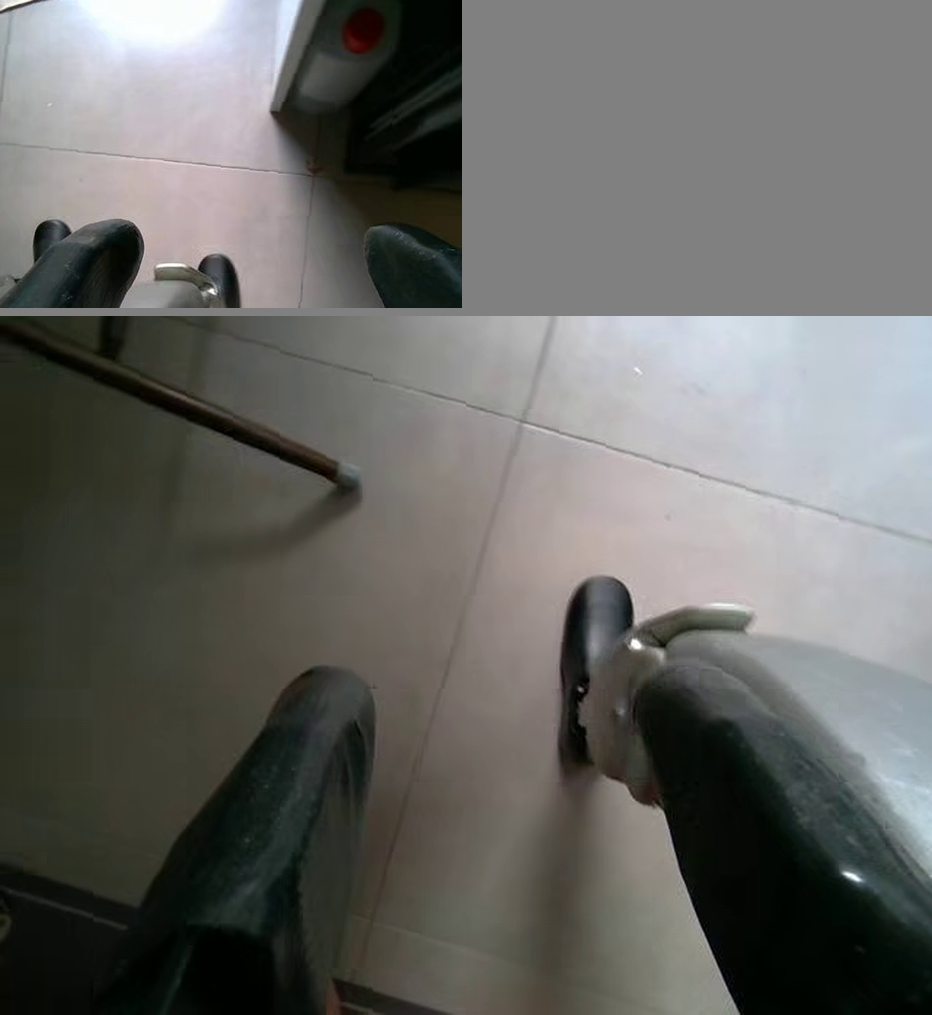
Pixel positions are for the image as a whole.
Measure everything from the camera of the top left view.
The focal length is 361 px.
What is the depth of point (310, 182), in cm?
62.0
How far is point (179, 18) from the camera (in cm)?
65.1
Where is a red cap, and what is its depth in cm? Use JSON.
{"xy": [349, 41], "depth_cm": 38.0}
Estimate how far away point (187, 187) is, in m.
0.640
